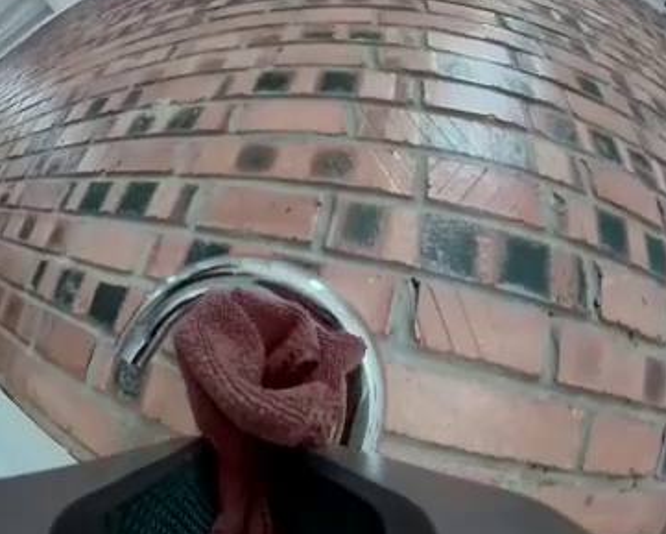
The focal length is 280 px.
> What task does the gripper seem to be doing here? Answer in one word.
Wiping
> How far from the camera would you say the spot at (137,154) is?
From where the picture was taken, the spot at (137,154) is about 28.5 centimeters away.
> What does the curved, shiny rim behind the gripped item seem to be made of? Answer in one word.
Metal
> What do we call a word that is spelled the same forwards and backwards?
A word spelled the same in both directions is called a palindrome.
> Work out how far the spot at (152,318) is from the camera's viewpoint.
The distance between the lens and the spot at (152,318) is 12.1 centimeters.
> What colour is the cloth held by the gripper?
Dull pinkish red
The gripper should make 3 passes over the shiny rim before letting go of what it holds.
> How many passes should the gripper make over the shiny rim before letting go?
It should make 3 passes over the rim.
> Could you work out the distance between the spot at (163,67) and the spot at (152,318)?
As the crow flies, the spot at (163,67) to the spot at (152,318) is 46.3 centimeters.
